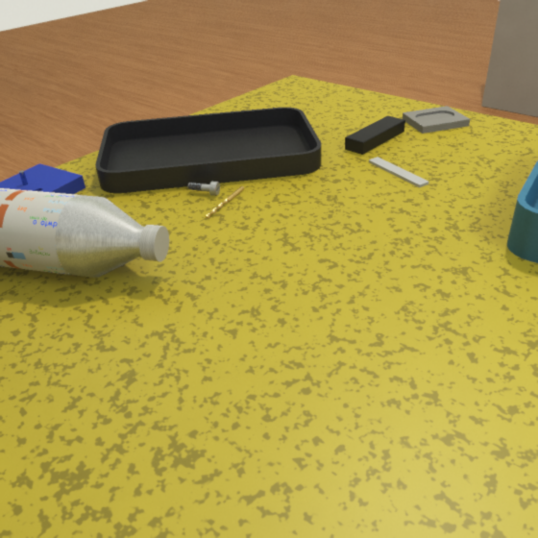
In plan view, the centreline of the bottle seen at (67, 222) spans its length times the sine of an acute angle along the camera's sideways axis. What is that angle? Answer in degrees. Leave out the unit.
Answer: 74
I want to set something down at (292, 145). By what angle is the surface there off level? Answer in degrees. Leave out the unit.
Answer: 0
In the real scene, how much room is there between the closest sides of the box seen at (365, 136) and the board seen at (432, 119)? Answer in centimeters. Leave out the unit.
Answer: 1.9
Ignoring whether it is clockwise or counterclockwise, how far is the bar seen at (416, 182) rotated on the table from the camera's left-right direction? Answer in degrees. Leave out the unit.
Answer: 57
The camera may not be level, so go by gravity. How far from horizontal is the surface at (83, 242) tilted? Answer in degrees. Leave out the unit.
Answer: 69
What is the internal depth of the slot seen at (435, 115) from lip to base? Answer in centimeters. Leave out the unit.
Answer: 0.4
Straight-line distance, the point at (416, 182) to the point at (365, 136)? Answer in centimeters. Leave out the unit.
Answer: 10.9
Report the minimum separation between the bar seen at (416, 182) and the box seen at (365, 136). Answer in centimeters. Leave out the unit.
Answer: 2.0
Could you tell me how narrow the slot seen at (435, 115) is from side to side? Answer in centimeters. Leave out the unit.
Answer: 2.8
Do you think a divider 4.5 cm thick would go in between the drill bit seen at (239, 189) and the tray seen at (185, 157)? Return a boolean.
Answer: false
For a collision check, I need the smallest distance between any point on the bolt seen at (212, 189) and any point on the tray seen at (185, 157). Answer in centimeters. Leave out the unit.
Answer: 1.2
